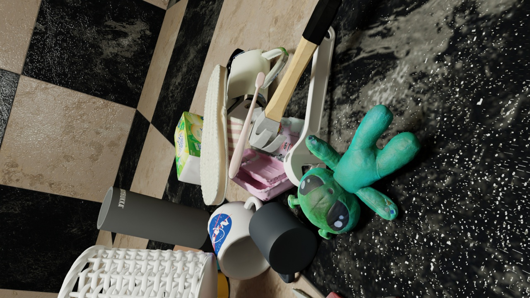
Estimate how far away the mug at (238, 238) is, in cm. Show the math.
Edges: (238, 201), (238, 280)
Actual size ~ 12.7 cm
Size in pixels = 280 - 201 = 79 px
Focal length ~ 380 px
Depth = focal length * actual size / size in pixels = 380 * 12.7 / 79 = 61.1 cm
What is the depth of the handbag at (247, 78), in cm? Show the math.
Edges: (284, 48), (228, 114)
Actual size ~ 17.0 cm
Size in pixels = sqrt((284 - 228)**2 + (114 - 48)**2) = 87 px
Depth = focal length * actual size / size in pixels = 380 * 17.0 / 87 = 74.3 cm
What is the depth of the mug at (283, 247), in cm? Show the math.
Edges: (255, 212), (308, 265)
Actual size ~ 10.6 cm
Size in pixels = sqrt((308 - 255)**2 + (265 - 212)**2) = 75 px
Depth = focal length * actual size / size in pixels = 380 * 10.6 / 75 = 53.7 cm
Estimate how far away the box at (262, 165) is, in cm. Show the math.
Edges: (292, 117), (259, 199)
Actual size ~ 15.4 cm
Size in pixels = sqrt((292 - 259)**2 + (199 - 117)**2) = 88 px
Depth = focal length * actual size / size in pixels = 380 * 15.4 / 88 = 66.5 cm
